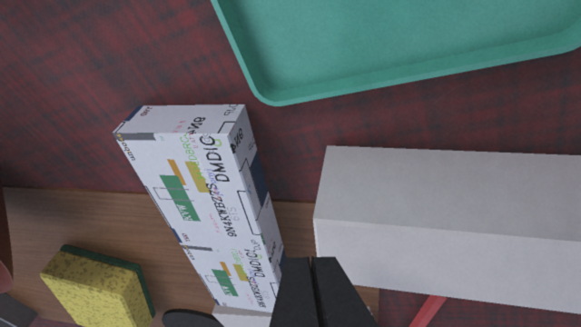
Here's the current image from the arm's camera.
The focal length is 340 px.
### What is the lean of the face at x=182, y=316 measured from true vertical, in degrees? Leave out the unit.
88

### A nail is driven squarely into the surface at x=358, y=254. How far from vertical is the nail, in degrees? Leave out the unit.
0

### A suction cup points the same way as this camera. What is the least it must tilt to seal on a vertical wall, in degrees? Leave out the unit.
46

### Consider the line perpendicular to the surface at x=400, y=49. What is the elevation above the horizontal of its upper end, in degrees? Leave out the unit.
90

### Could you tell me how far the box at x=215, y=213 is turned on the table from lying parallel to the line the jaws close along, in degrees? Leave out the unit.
81

